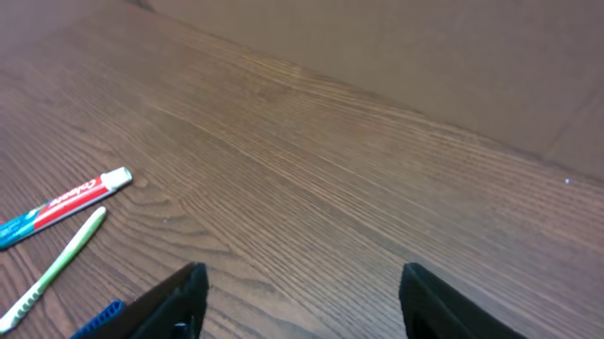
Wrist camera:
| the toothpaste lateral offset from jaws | Left: 26.8 cm. |
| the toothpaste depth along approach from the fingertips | 17.5 cm. |
